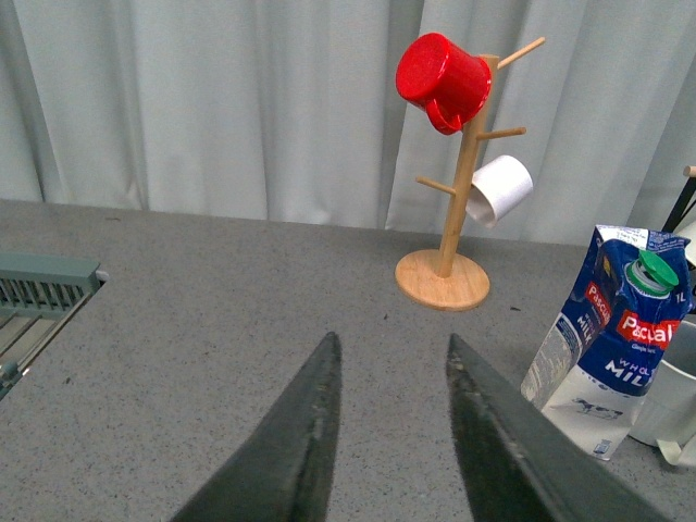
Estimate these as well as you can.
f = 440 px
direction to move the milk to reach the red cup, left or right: left
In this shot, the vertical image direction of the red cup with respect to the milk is up.
